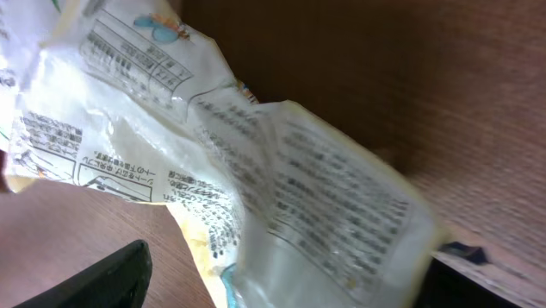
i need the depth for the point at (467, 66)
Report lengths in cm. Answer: 11.2 centimeters.
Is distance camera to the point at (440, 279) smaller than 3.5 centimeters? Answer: No.
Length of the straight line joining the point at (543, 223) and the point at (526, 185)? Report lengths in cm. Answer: 1.6 centimeters.
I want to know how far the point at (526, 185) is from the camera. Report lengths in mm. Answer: 110 millimeters.
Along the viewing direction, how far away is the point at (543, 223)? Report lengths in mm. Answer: 110 millimeters.
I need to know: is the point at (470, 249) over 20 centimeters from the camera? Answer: No.
